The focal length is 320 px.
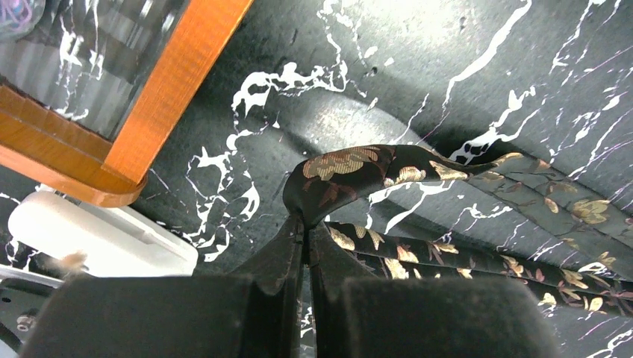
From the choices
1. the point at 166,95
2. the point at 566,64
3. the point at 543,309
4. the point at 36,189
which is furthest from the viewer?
the point at 543,309

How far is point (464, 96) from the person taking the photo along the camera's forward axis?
0.185m

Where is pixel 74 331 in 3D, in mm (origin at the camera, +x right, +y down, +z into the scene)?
(-22, 14, 30)

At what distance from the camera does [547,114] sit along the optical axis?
0.638 feet

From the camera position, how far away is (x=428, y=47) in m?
0.169

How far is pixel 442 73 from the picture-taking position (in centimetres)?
17.7

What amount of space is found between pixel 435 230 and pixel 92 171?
0.733ft

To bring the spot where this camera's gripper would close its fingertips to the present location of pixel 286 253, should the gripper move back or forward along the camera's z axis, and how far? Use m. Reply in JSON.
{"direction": "back", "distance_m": 0.054}

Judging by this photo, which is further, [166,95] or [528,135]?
[528,135]

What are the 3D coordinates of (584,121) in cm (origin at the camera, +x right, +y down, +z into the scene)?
(17.1, -3.8, 19.8)

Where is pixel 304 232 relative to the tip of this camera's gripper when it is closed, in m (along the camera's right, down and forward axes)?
(0.000, 0.002, -0.020)

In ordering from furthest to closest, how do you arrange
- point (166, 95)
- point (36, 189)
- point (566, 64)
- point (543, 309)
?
point (543, 309)
point (36, 189)
point (566, 64)
point (166, 95)

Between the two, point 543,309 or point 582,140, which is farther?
point 543,309

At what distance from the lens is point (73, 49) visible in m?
0.157

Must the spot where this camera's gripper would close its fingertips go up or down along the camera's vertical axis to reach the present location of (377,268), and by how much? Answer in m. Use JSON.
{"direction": "down", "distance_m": 0.042}

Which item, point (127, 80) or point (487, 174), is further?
point (487, 174)

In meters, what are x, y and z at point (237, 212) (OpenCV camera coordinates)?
(-0.050, 0.020, 0.220)

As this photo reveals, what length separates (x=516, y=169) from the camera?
20.9 centimetres

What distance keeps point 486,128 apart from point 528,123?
0.089 feet

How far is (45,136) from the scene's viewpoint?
6.28 inches

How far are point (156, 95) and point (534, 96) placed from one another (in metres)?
0.207

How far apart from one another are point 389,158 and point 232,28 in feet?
0.290

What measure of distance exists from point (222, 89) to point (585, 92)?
21.1cm

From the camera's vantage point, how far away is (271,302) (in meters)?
0.043

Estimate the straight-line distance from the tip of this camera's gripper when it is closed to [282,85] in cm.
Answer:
7.6

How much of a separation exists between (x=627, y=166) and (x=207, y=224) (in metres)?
0.293

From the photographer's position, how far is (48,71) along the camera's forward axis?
0.161 m
